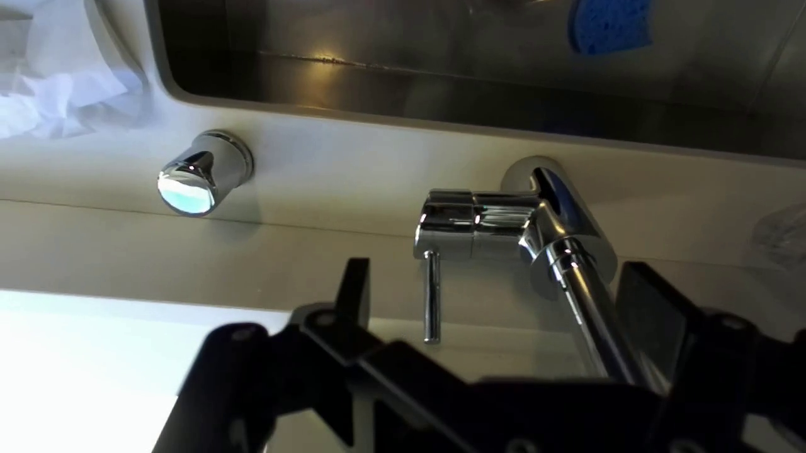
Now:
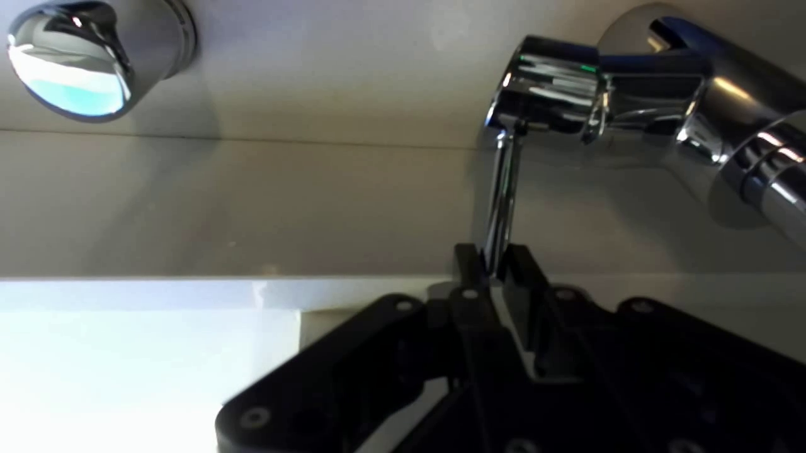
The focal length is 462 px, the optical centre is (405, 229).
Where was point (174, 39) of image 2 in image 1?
[240, 168]
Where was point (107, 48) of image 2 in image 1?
[204, 178]
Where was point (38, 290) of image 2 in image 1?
[149, 307]
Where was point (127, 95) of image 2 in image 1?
[212, 202]
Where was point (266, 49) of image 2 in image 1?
[293, 172]
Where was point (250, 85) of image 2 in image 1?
[282, 192]
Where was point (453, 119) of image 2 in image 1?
[411, 218]
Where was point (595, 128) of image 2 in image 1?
[472, 234]
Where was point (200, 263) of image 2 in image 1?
[239, 299]
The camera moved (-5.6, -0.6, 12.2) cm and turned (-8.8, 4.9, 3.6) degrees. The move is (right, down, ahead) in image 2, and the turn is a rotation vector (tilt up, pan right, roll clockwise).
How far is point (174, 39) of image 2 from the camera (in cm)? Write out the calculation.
Same point in image 1: (240, 168)
Lens distortion: small
Corrected for the turn = (240, 168) rotated by (8.8, -4.9, -3.6) degrees = (182, 103)
Shift in y = 103 - 39 = 64 px
Pixels from centre = 103 - 229 = -126 px
Depth = (focal length * move down - pixels from centre * move ahead) / shift = (462 * (-0.6) - (-126) * 12.2) / 64 = (-277.2 - (-1537.2)) / 64 = 1260 / 64 = 19.7 cm
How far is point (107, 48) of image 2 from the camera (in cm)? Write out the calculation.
Same point in image 1: (204, 178)
Lens distortion: small
Corrected for the turn = (204, 178) rotated by (8.8, -4.9, -3.6) degrees = (143, 116)
Shift in y = 116 - 48 = 68 px
Pixels from centre = 116 - 229 = -113 px
Depth = (focal length * move down - pixels from centre * move ahead) / shift = (462 * (-0.6) - (-113) * 12.2) / 68 = (-277.2 - (-1378.6)) / 68 = 1101.4 / 68 = 16.2 cm
